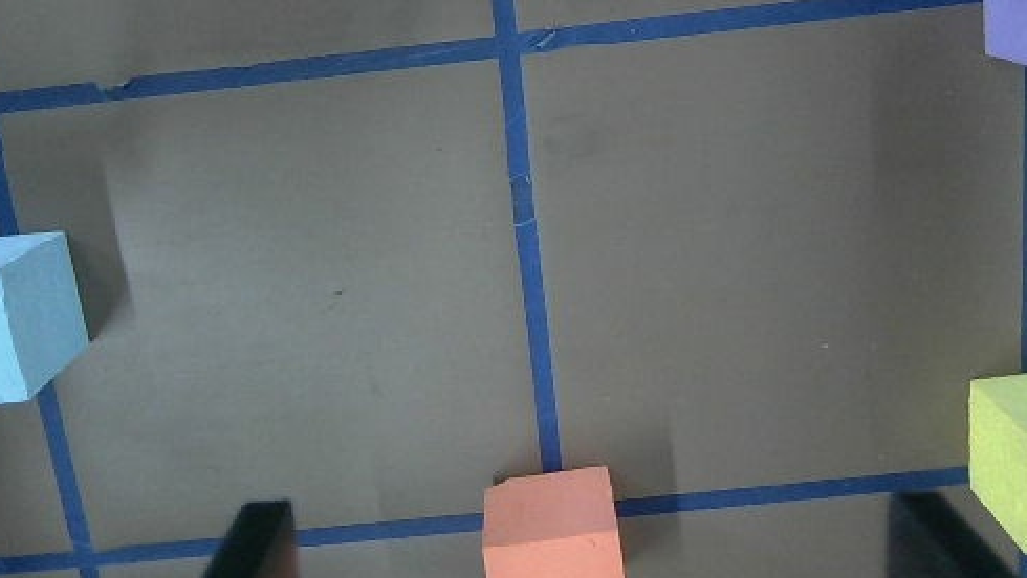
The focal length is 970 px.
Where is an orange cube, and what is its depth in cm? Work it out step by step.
Position in the image: (548, 539)
Edge pixels: (487, 573), (620, 555)
Apparent size = √((620 − 487)² + (573 − 555)²) = 134 px
True size ≈ 5.9 cm
Distance from the camera = focal length × true size / apparent size = 970 × 5.9 / 134 = 42.7 cm
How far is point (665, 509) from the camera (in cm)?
49.1
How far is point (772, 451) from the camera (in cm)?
48.4
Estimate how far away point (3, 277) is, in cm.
41.0
